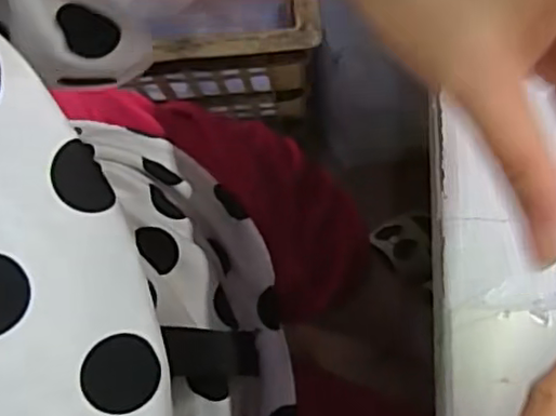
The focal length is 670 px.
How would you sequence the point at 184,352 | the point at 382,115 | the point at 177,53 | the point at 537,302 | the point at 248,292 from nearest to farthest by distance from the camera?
the point at 537,302 < the point at 184,352 < the point at 248,292 < the point at 177,53 < the point at 382,115

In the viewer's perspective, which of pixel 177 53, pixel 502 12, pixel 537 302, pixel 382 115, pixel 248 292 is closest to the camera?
pixel 502 12

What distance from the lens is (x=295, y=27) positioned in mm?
634

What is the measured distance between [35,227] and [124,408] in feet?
0.27

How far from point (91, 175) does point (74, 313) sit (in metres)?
0.06

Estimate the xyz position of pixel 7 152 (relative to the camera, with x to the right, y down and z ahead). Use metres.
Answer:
(-0.103, -0.022, 0.268)

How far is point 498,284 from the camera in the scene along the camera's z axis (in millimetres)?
269

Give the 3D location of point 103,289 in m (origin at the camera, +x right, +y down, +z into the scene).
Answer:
(-0.071, 0.033, 0.287)

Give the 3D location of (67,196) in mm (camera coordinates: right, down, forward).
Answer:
(-85, -5, 283)

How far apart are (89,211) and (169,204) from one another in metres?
0.15

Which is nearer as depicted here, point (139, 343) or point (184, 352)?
point (139, 343)

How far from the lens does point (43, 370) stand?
27.5 centimetres

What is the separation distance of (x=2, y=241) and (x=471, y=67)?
18.8 cm

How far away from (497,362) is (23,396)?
18.4cm

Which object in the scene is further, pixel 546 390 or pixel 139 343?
pixel 139 343

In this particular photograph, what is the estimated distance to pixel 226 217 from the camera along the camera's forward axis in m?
0.47

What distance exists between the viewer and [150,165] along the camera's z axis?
44.4cm

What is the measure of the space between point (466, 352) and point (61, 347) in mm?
162

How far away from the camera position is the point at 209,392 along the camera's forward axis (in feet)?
1.23

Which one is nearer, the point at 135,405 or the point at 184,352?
the point at 135,405

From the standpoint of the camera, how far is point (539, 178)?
0.604 ft

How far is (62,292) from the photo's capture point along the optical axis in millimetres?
281

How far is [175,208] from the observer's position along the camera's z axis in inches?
17.34
